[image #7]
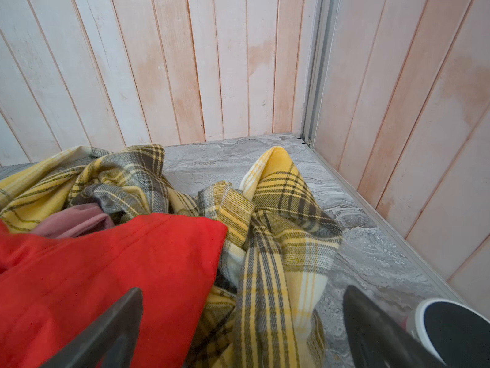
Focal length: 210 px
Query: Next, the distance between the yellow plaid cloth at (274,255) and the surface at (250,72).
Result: About 443 mm
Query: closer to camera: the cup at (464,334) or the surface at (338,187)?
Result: The cup at (464,334)
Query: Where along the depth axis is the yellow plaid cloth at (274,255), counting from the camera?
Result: About 157 mm
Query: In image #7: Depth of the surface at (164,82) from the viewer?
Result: About 462 mm
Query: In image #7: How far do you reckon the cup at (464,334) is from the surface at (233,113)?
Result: About 499 mm
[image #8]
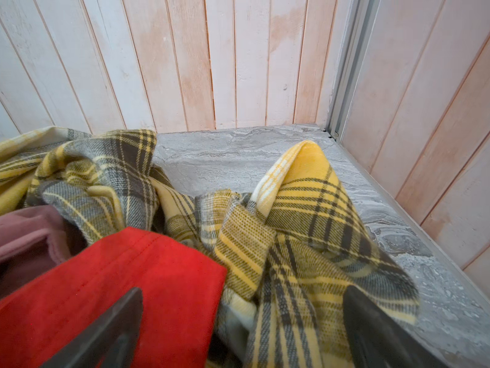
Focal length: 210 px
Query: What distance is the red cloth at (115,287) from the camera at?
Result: About 91 mm
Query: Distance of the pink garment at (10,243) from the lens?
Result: About 113 mm
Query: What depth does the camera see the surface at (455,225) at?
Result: About 269 mm
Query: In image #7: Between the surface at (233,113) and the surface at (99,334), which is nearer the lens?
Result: The surface at (99,334)
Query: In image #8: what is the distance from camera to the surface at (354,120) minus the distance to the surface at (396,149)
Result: About 95 mm
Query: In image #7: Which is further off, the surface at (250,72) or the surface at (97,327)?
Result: The surface at (250,72)
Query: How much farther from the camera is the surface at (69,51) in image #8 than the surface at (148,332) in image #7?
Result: 260 mm
